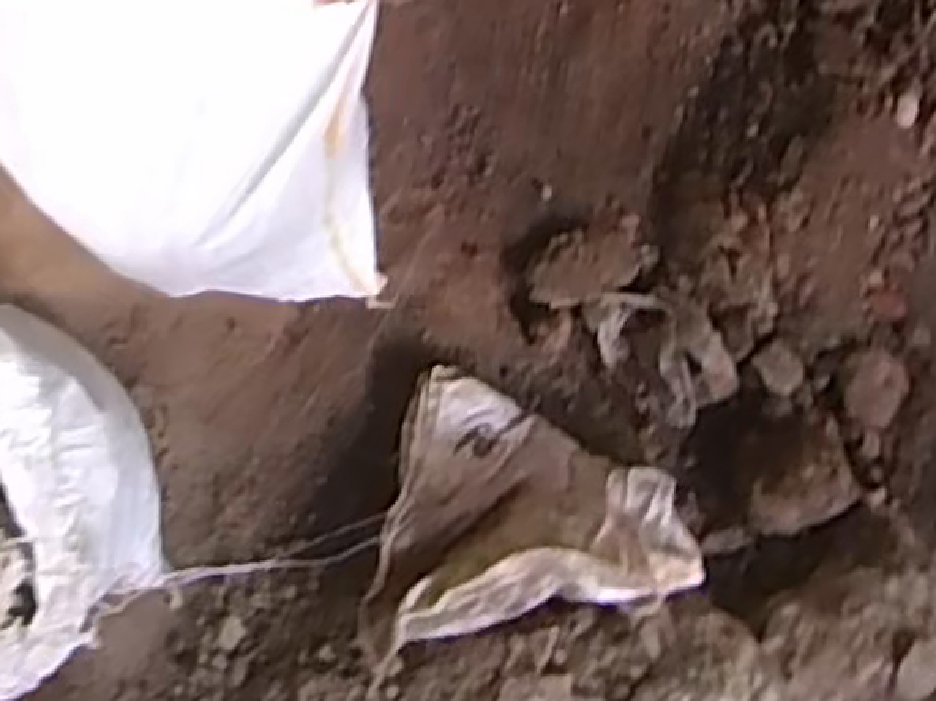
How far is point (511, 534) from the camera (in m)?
1.006
